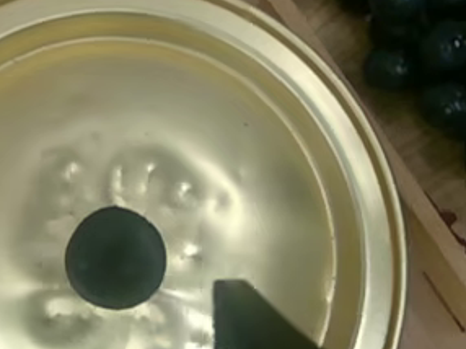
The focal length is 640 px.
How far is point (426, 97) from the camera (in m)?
0.234
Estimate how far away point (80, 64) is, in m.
0.195
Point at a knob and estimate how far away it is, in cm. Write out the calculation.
Location: (114, 256)
Edge pixels: (100, 307), (132, 211)
Span in the image = √((132 − 100)² + (307 − 211)²) = 101 px
True span ≈ 2.5 cm
Depth = focal length × true span ÷ span in the image = 640 × 2.5 ÷ 101 = 15.8 cm
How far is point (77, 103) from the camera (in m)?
0.192
